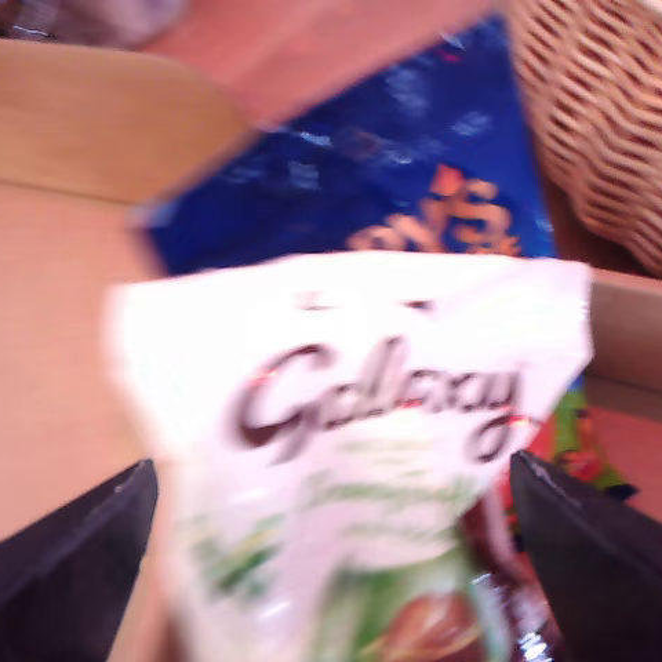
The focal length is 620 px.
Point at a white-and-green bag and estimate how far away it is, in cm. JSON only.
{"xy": [342, 454], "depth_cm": 13.4}
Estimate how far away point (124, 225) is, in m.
0.260
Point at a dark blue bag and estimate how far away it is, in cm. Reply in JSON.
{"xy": [413, 192], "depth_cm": 15.1}
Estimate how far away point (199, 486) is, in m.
0.133
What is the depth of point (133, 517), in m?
0.118
